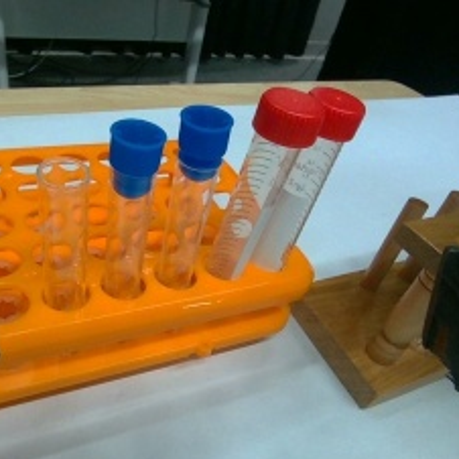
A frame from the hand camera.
What is the true length of the blue cap located at (139, 137), not its size in pixels (centimetres)? Just the number.
Answer: 2.2
What would you say the width of the blue cap located at (139, 137) is (centimetres)? Just the number.
Answer: 1.4
How wide is the red cap located at (291, 112), so I know how far to open the claw (centimetres)? Just the number.
Answer: 1.9
